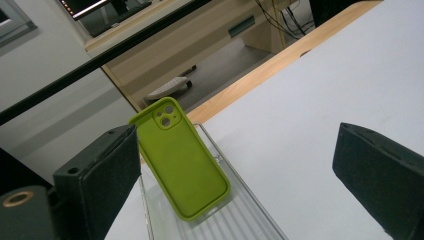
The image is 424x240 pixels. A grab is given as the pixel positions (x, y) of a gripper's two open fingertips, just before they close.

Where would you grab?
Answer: [[228, 191], [257, 174]]

